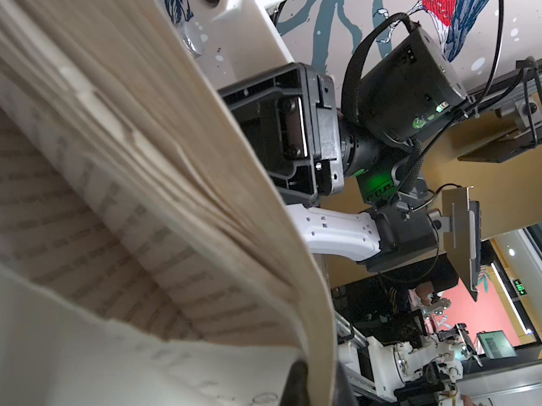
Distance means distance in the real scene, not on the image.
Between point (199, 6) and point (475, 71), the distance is 591 millimeters.
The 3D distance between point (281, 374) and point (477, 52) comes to 655 millimeters.
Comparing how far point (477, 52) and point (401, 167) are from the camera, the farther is point (477, 52).
